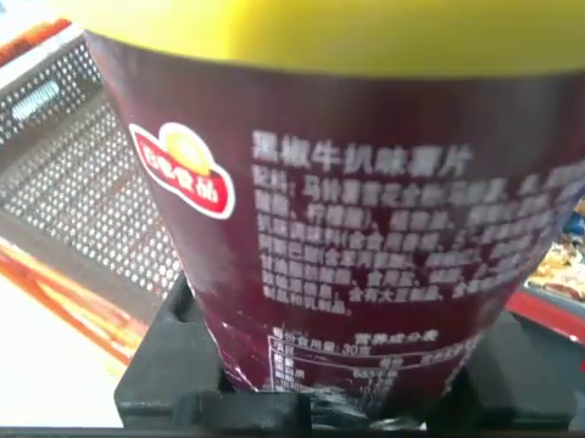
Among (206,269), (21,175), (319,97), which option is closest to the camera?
(319,97)

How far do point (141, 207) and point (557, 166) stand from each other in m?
0.51

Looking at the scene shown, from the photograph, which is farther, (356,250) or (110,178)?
(110,178)

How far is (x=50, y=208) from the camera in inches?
19.25

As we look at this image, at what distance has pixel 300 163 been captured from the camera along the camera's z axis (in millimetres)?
35

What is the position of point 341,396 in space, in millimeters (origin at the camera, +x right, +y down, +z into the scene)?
(8, 28, 63)

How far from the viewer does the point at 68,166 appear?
1.717 ft

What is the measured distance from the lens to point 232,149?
36mm

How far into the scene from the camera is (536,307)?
69.0 centimetres

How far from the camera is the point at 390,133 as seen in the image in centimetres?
3.2

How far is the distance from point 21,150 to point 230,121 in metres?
0.61

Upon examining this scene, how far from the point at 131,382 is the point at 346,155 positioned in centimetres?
5.6

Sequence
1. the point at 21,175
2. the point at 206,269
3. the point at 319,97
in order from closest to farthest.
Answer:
the point at 319,97 → the point at 206,269 → the point at 21,175

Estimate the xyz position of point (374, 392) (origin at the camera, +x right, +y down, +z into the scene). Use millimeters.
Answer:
(13, 27, 62)

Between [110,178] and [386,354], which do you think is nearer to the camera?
[386,354]

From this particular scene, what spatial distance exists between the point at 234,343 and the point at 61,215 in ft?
1.66

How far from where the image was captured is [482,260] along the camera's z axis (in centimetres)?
4.4

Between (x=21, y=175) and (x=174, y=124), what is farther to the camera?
(x=21, y=175)

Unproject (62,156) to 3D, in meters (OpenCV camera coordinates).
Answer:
(-0.310, -0.085, 0.532)

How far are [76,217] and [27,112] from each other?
168 mm

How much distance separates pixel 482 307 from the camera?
5.1cm

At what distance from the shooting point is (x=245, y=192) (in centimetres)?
3.9
